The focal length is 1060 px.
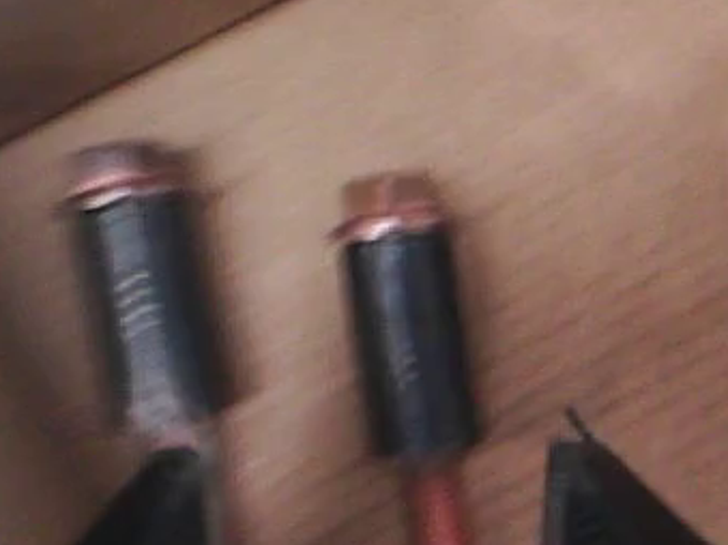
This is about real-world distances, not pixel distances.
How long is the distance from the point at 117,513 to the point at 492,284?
0.297ft

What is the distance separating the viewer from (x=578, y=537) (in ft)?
0.333

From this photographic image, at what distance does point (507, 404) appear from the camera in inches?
6.83

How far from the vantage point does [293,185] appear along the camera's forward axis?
0.582 ft

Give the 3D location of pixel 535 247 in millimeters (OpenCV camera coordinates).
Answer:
(29, -4, 177)

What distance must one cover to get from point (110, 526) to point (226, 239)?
0.281 ft

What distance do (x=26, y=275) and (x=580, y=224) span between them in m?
0.093

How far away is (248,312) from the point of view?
0.579 ft

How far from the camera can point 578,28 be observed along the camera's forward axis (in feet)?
0.593

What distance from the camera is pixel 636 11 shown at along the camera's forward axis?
183mm

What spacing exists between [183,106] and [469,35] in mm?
50

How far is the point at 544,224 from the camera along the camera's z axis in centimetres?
17.8

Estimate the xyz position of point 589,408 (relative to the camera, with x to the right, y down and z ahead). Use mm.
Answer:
(37, 23, 177)

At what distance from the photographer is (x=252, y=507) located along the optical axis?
0.175 metres

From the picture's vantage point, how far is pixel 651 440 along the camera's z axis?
0.177 meters

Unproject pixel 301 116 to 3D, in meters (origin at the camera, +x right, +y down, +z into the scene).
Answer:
(-0.011, -0.026, 0.178)
